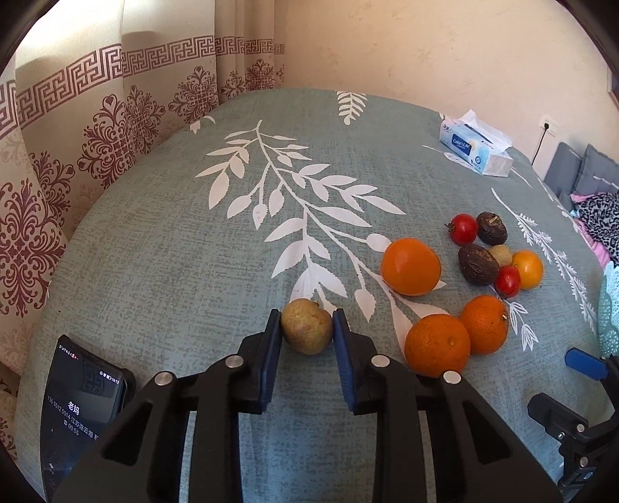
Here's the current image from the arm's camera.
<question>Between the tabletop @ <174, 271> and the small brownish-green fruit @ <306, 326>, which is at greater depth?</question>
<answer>The tabletop</answer>
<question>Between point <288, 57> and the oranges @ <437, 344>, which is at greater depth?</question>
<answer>Point <288, 57></answer>
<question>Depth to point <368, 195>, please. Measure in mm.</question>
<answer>220 mm</answer>
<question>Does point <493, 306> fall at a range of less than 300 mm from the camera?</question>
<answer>Yes</answer>
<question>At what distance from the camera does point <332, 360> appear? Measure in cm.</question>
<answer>12 cm</answer>
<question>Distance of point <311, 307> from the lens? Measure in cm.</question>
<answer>11 cm</answer>
